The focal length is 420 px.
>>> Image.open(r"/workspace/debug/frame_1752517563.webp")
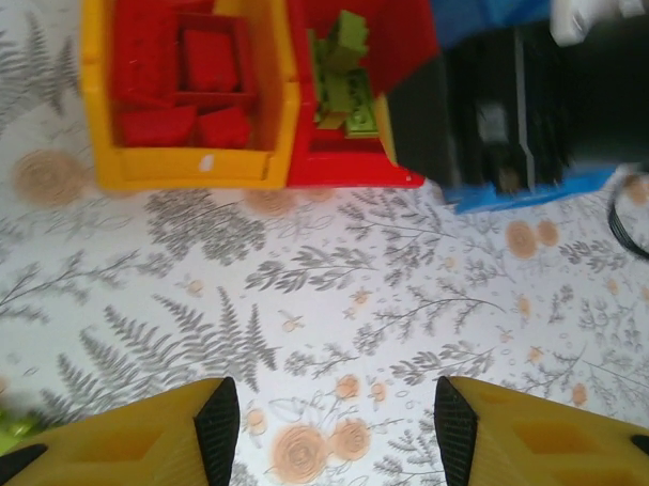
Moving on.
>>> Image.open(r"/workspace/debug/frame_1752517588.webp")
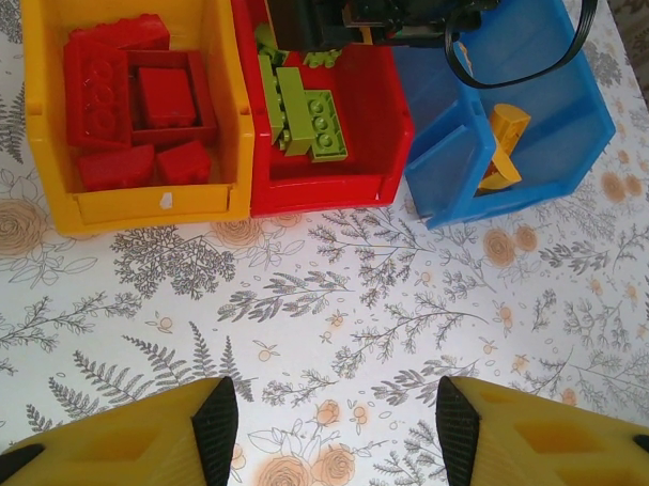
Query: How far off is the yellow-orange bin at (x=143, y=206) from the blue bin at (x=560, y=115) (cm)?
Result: about 36.0 cm
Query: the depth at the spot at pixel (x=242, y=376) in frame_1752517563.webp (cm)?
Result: about 29.0 cm
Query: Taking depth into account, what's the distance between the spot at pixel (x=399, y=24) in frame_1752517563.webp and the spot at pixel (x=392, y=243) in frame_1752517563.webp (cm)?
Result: about 18.6 cm
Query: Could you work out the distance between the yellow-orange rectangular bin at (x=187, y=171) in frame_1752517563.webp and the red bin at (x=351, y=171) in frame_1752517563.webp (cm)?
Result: about 11.7 cm
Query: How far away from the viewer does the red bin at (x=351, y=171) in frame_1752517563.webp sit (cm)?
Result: about 31.4 cm
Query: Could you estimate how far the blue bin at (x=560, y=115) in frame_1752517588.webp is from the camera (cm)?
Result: about 37.5 cm
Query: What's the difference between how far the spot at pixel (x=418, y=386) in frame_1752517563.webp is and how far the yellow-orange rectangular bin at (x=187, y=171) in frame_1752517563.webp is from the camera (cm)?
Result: about 7.1 cm
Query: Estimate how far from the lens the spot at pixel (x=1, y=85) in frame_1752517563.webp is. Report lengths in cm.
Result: about 27.2 cm
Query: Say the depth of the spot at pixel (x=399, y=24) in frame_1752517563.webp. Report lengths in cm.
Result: about 34.9 cm
